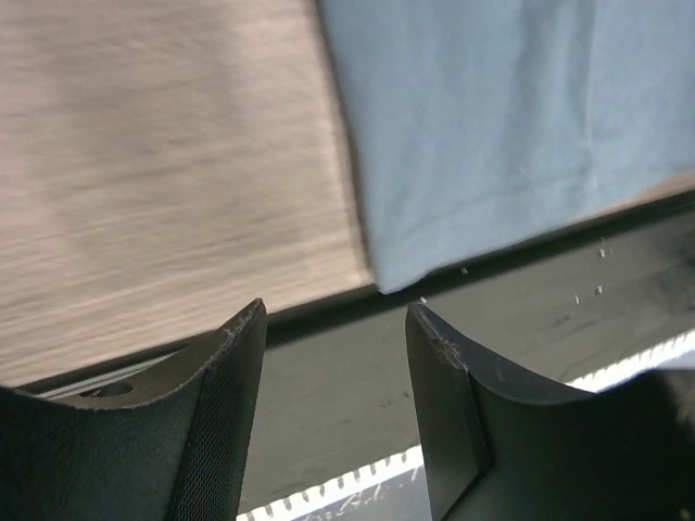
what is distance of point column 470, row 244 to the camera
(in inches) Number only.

9

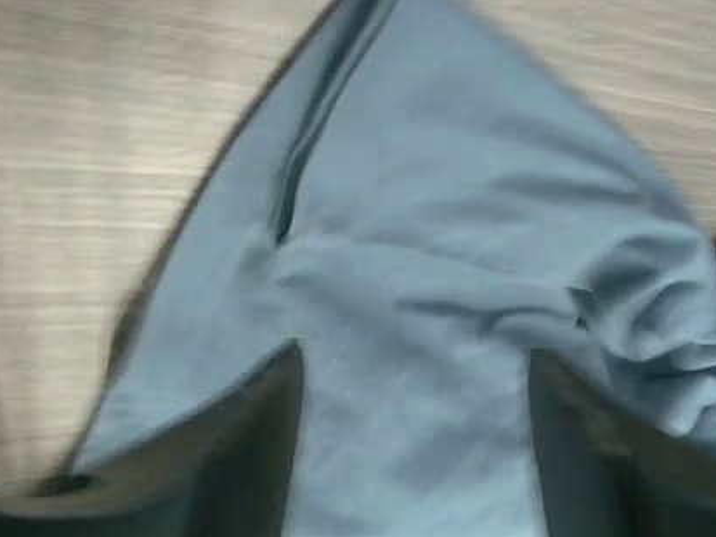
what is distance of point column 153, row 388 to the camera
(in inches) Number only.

10

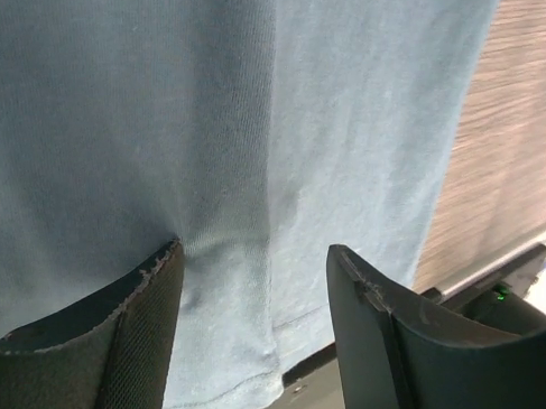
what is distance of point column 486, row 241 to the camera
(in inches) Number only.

13

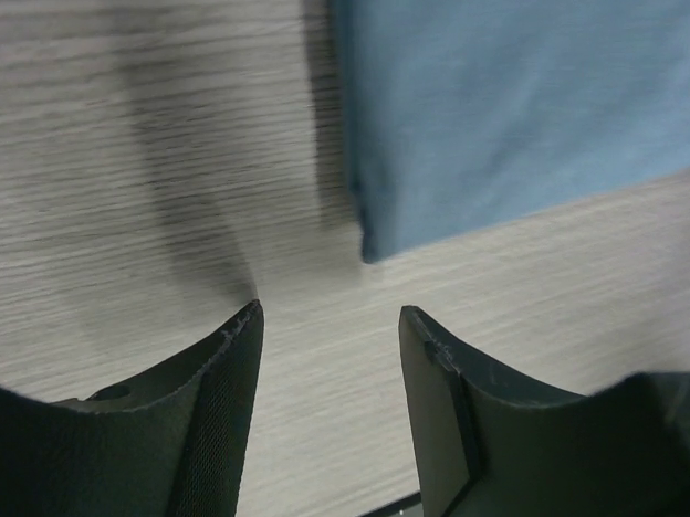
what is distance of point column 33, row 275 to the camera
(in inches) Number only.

5

